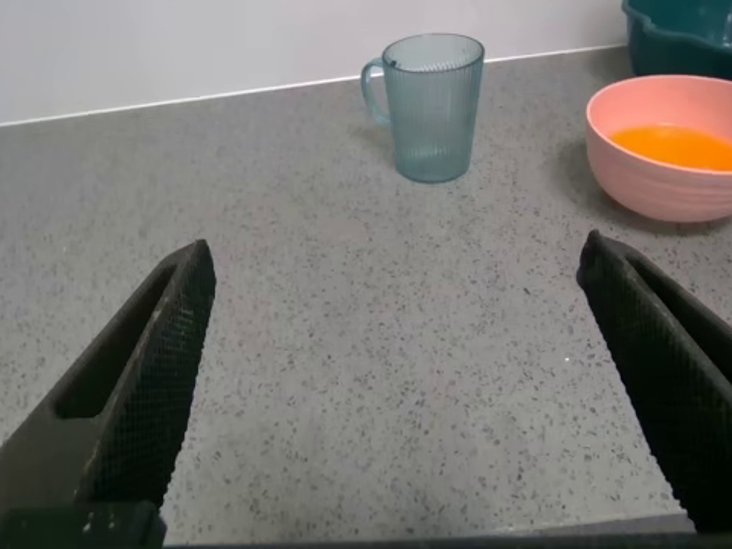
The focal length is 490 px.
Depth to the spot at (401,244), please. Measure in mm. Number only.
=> 402
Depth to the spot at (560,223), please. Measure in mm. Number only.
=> 402
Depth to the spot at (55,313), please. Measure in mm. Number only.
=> 383
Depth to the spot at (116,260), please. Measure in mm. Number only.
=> 424
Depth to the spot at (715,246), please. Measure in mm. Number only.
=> 366
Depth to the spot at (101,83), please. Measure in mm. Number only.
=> 624
